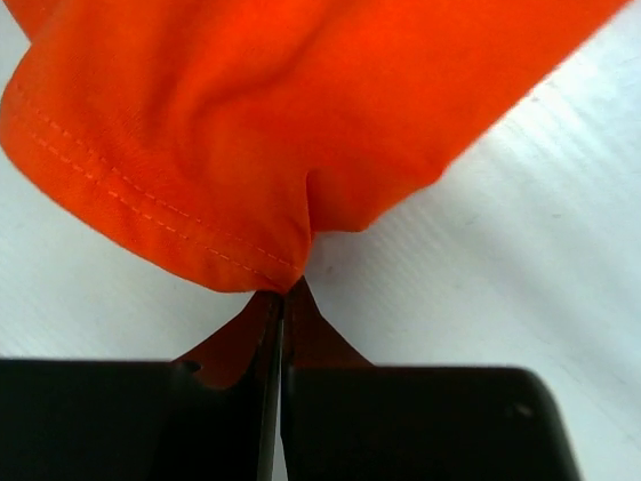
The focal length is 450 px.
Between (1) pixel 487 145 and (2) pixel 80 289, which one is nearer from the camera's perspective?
(1) pixel 487 145

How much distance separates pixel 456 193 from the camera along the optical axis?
0.453 ft

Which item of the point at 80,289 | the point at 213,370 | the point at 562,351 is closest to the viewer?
the point at 213,370

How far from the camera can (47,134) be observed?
0.127 m

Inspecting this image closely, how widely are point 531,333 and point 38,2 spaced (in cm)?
19.0

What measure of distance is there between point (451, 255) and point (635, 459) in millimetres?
92

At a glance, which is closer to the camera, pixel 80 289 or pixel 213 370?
pixel 213 370

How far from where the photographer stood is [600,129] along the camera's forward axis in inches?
5.02

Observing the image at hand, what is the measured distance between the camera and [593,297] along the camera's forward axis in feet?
0.458

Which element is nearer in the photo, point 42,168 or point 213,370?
point 213,370

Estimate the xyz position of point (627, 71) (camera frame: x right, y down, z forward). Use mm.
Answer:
(84, -46, 123)

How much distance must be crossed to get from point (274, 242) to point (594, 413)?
119 millimetres

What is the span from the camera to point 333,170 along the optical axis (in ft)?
0.434

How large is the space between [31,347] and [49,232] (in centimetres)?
5.2

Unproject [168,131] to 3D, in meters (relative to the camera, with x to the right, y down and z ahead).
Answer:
(-0.046, -0.033, 0.133)

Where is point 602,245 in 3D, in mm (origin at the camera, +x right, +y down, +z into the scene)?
(84, 1, 135)

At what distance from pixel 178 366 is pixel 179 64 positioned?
0.377ft

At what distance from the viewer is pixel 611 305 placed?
0.139 metres

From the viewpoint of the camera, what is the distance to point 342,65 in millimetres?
126

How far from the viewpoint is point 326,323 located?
0.100 metres

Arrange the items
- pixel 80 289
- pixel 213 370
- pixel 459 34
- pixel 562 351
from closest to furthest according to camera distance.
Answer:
pixel 213 370, pixel 459 34, pixel 562 351, pixel 80 289

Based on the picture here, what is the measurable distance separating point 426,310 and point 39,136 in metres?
0.131

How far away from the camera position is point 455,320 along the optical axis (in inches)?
5.84
